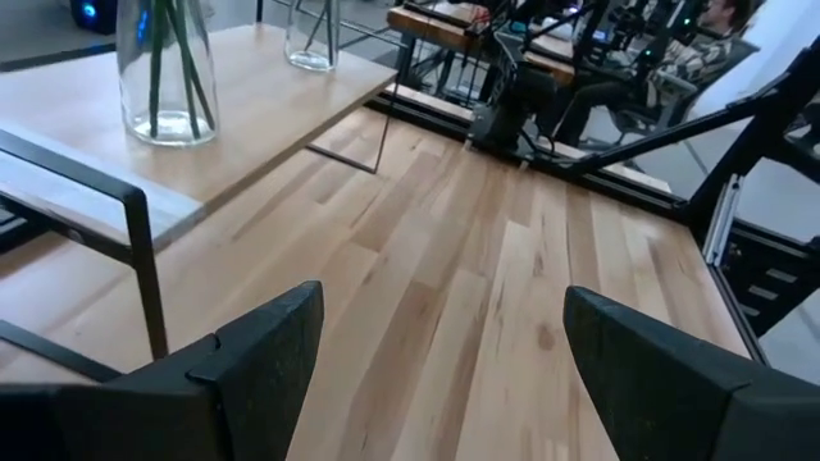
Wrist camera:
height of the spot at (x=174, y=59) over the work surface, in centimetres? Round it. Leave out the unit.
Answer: 20
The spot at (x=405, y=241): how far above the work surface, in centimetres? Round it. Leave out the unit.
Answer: 0
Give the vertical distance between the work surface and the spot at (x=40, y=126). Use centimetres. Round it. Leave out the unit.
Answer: 15
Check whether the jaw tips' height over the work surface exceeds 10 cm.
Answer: yes
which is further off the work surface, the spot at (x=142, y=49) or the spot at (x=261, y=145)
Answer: spot at (x=142, y=49)
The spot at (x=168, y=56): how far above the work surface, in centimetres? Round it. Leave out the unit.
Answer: 20
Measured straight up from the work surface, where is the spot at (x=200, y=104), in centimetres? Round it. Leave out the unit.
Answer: 17
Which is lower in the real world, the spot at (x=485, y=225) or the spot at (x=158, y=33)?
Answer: spot at (x=485, y=225)
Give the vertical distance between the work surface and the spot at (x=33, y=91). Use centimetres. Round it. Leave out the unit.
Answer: 15
